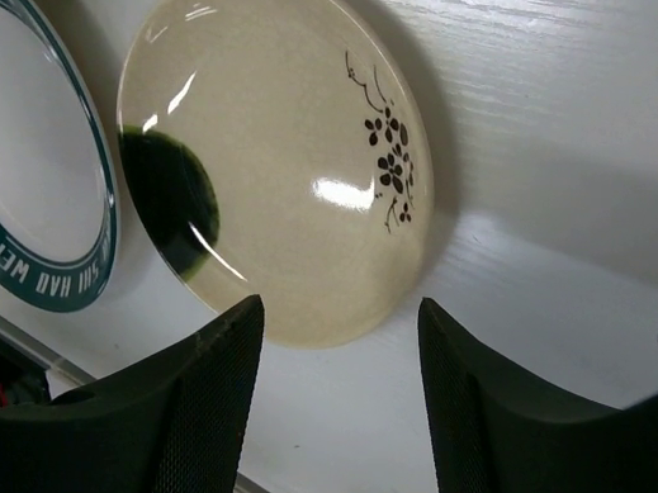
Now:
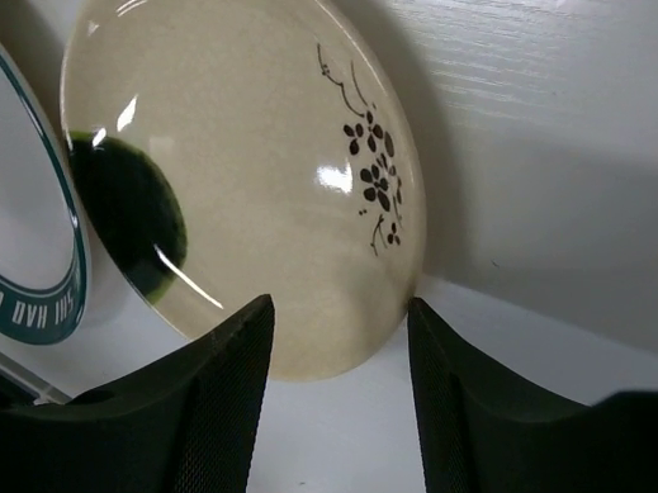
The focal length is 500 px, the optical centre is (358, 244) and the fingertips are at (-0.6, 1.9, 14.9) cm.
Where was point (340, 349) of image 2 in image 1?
[351, 318]
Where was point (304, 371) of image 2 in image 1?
[317, 339]
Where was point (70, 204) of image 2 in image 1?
[108, 184]
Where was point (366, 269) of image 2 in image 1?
[380, 246]
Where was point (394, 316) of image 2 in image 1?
[404, 286]
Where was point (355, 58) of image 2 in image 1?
[378, 62]
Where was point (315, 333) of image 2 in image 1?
[328, 305]
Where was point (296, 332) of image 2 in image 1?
[311, 305]
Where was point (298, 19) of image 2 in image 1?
[331, 30]
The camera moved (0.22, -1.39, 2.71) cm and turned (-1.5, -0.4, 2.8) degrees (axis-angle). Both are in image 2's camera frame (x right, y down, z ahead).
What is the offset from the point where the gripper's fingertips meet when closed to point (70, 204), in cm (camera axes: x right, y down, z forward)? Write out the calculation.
In image 1: (108, 184)
Lens distortion: small
Without the rotation = (108, 184) rotated by (1.5, 0.4, -2.8) degrees = (109, 183)
Disparity in x = 109 - 70 = 39 px
Pixels from centre = 109 - 358 = -249 px
Depth = (focal length * move right - pixels from centre * move ahead) / disparity = (500 * 0.22 - (-249) * 2.71) / 39 = (110 - (-674.79)) / 39 = 784.79 / 39 = 20.1 cm
Right of the camera = (x - centre x) * depth / focal length = (70 - 358) * 20.1 / 500 = -11.6 cm
Down from the camera = (y - centre y) * depth / focal length = (204 - 244) * 20.1 / 500 = -1.6 cm
From the fingertips = (right, down, depth) - fingertips = (-11.6, -1.6, 20.1) - (-0.6, 1.9, 14.9) = (-11.0, -3.5, 5.2) cm
If I closed now, would that point be between the fingertips? no
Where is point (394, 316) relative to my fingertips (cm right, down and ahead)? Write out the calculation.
In image 1: (404, 286)
Lens distortion: small
Without the rotation = (404, 286) rotated by (1.5, 0.4, -2.8) degrees = (409, 270)
Disparity in y = 270 - 316 = -46 px
Pixels from centre = 270 - 244 = 26 px
Depth = (focal length * move down - pixels from centre * move ahead) / disparity = (500 * (-1.39) - 26 * 2.71) / (-46) = (-695 - 70.46) / (-46) = -765.46 / (-46) = 16.6 cm
Right of the camera = (x - centre x) * depth / focal length = (394 - 358) * 16.6 / 500 = 1.2 cm
Down from the camera = (y - centre y) * depth / focal length = (316 - 244) * 16.6 / 500 = 2.4 cm
From the fingertips = (right, down, depth) - fingertips = (1.2, 2.4, 16.6) - (-0.6, 1.9, 14.9) = (1.8, 0.5, 1.7) cm
If I closed now, would that point be between the fingertips? maybe
